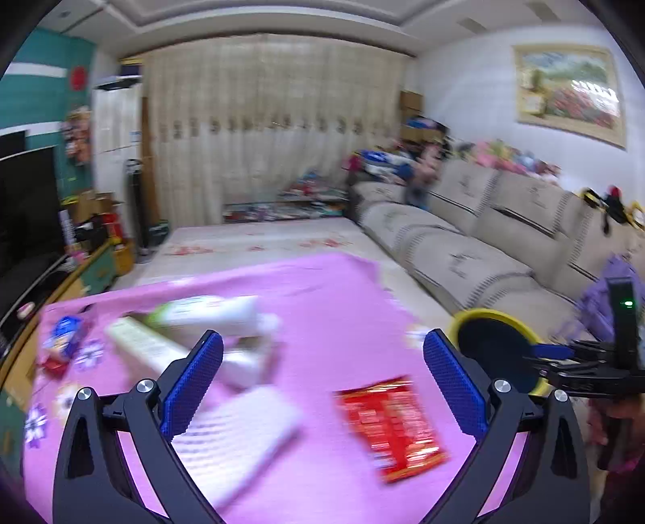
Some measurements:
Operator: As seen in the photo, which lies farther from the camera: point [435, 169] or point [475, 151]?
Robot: Point [435, 169]
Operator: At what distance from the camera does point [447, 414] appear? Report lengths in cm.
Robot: Approx. 20 cm
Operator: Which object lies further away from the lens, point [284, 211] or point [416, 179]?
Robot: Point [284, 211]
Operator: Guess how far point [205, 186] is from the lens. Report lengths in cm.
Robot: Approx. 245 cm
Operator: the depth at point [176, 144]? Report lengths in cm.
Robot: Approx. 214 cm
